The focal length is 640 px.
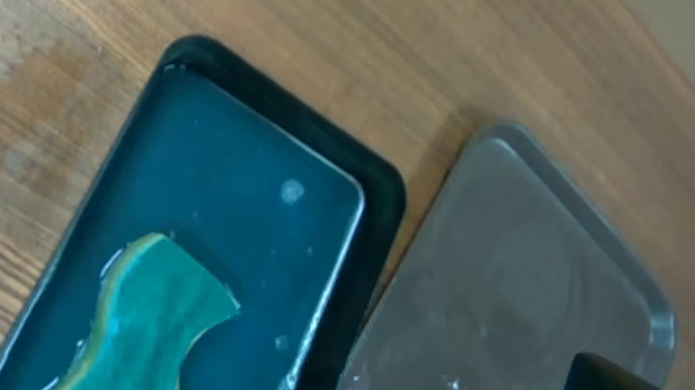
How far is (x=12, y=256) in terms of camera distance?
0.316 m

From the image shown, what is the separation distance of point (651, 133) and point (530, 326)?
248mm

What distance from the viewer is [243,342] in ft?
1.272

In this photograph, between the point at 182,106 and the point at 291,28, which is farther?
the point at 291,28

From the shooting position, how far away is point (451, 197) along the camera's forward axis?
19.59 inches

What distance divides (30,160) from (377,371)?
26.7 cm

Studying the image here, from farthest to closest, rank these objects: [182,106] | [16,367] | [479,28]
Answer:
[479,28]
[182,106]
[16,367]

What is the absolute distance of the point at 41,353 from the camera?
32.0 centimetres

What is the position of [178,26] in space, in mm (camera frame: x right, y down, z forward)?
(-105, -105, 380)

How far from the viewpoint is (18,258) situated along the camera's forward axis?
1.043 feet

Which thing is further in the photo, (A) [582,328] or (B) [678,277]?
(B) [678,277]

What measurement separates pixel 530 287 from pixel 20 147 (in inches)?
15.75

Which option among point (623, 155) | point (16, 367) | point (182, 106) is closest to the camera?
point (16, 367)

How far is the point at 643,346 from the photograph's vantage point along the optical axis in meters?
0.619

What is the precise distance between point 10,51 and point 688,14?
1.954 ft

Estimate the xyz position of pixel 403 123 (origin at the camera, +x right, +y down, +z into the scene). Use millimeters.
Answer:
(39, -53, 478)

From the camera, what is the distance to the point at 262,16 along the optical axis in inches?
16.33

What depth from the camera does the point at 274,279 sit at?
1.322 ft

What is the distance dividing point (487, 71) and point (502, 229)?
0.127 meters

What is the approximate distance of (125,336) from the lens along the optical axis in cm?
32.8

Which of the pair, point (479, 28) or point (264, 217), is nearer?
point (264, 217)

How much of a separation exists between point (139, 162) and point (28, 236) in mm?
75

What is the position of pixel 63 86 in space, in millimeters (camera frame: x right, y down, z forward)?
(-160, -61, 336)
